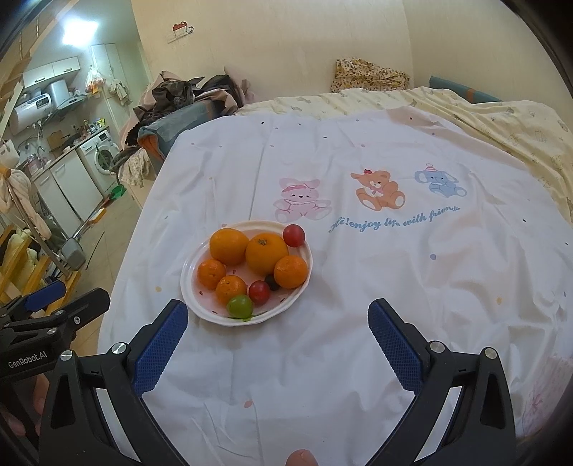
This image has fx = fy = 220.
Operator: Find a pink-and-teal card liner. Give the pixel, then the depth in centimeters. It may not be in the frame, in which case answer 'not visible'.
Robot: not visible
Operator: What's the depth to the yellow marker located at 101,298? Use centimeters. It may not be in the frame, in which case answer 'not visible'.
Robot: not visible
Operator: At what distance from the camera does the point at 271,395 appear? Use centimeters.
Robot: The range from the camera to the point at 271,395 is 19.0 cm.
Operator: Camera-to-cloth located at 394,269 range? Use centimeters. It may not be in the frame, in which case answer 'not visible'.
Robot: The cloth located at 394,269 lies at roughly 27.4 cm from the camera.
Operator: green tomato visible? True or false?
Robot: True
